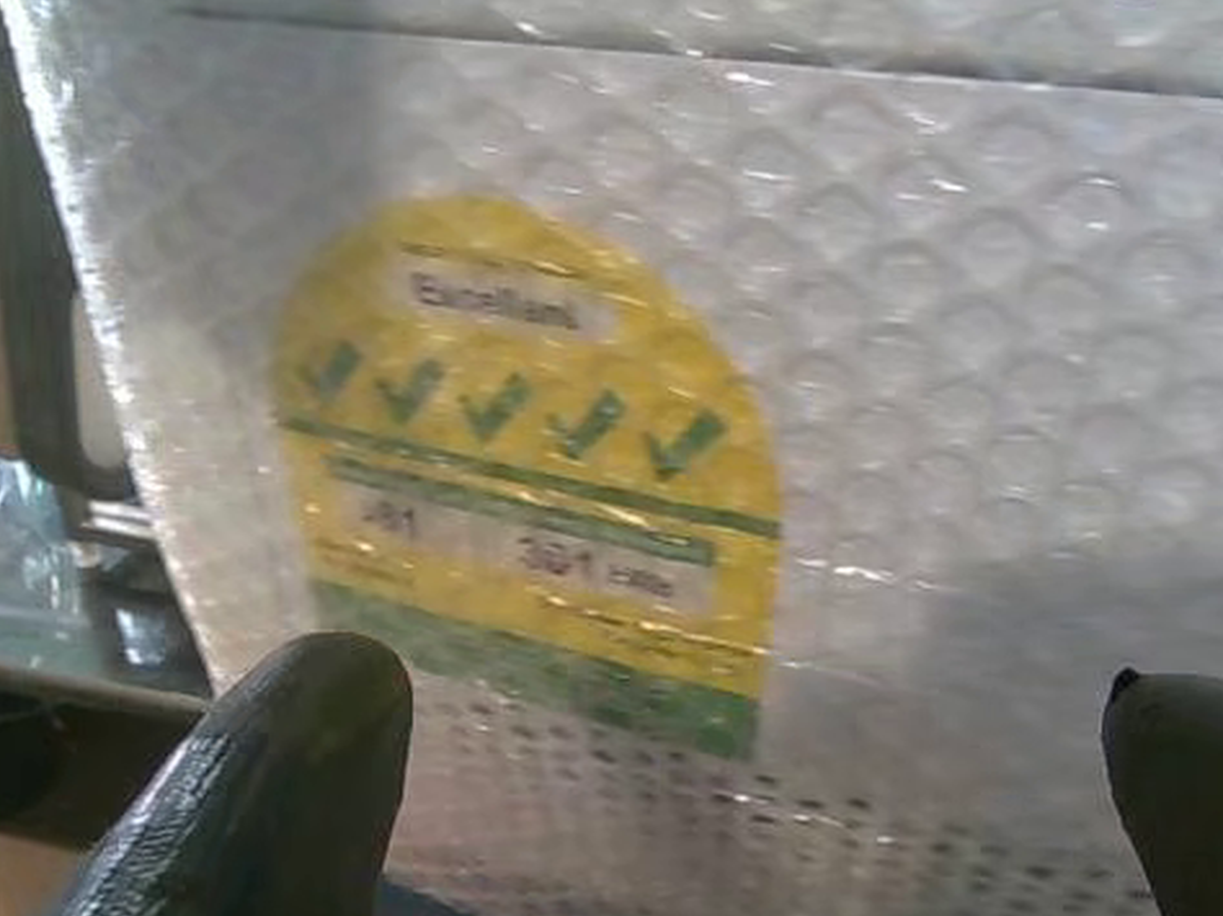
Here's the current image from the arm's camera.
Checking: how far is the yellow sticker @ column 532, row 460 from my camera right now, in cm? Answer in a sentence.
The distance from the camera to the yellow sticker @ column 532, row 460 is 15.2 centimeters.
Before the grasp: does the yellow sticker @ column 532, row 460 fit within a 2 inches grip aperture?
nope
